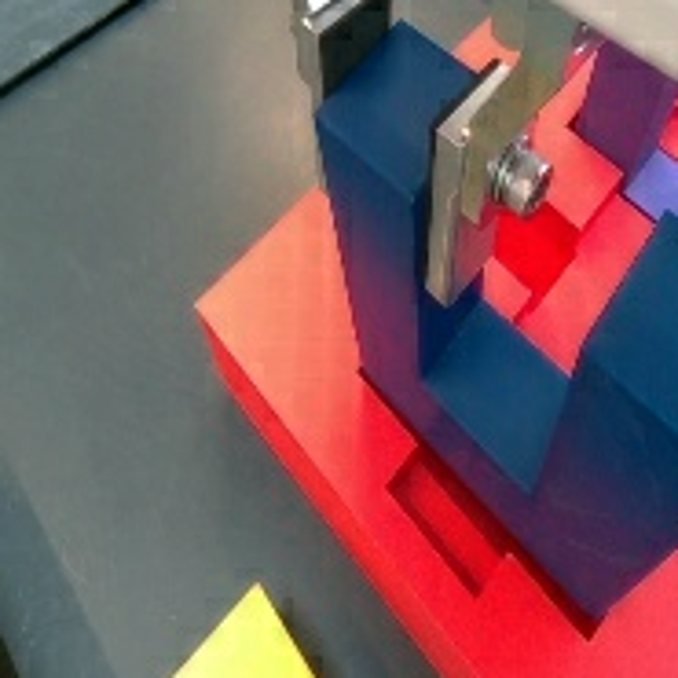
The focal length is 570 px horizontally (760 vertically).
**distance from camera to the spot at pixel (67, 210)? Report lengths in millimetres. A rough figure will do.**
329 millimeters

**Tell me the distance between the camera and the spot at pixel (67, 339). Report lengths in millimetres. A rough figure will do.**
296 millimeters

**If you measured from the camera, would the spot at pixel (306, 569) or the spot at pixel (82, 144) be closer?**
the spot at pixel (306, 569)

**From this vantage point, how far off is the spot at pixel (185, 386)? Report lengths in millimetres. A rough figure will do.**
281 millimeters

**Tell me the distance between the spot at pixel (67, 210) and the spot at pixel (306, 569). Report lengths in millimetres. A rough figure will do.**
208 millimeters

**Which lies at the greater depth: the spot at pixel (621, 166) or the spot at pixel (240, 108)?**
the spot at pixel (240, 108)

